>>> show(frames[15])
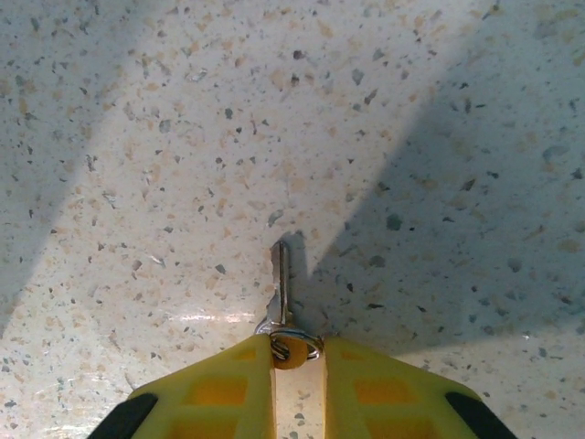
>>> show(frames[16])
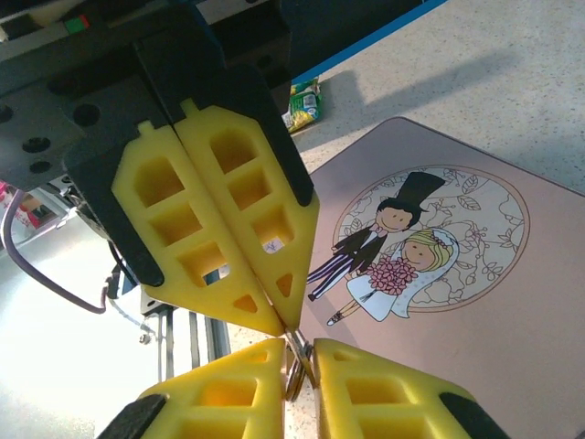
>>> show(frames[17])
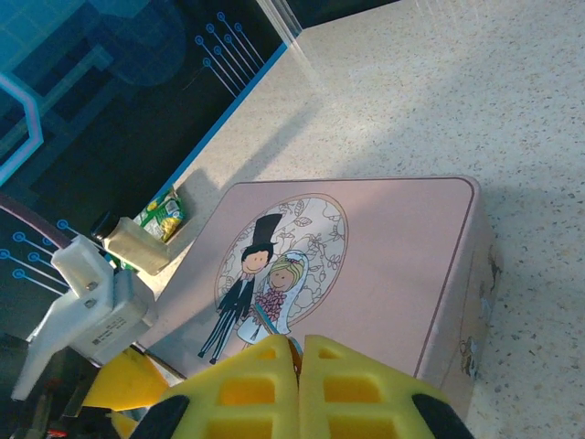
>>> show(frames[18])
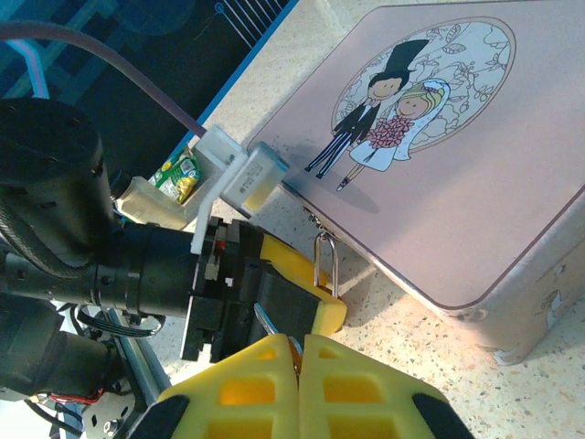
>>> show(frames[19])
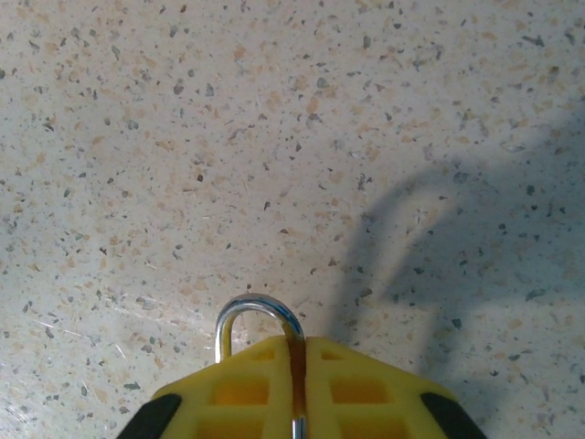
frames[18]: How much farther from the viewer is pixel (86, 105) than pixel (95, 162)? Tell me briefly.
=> Something like 17.3 inches.
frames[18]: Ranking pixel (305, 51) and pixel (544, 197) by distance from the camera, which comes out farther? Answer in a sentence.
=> Pixel (305, 51) is the farther one.
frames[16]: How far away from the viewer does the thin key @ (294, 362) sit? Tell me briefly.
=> 3.6 inches from the camera.
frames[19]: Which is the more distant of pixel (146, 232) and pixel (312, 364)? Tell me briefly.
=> Pixel (146, 232).
